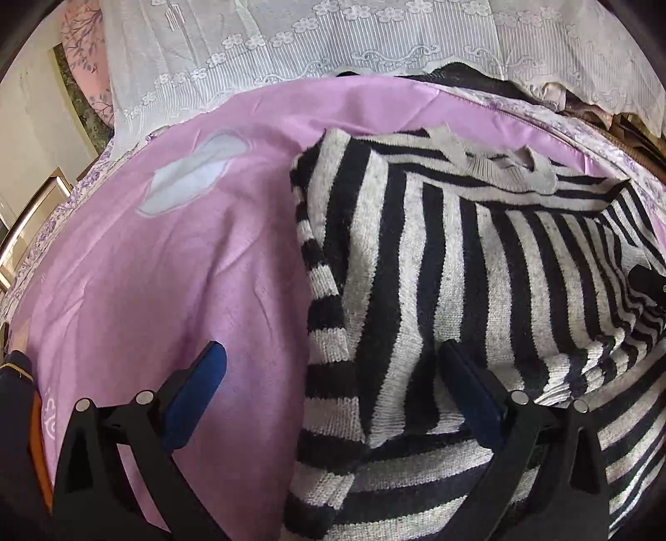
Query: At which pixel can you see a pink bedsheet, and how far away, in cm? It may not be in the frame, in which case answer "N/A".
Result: (187, 271), 15 cm
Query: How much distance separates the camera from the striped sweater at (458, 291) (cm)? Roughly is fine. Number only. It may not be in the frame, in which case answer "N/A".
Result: 11
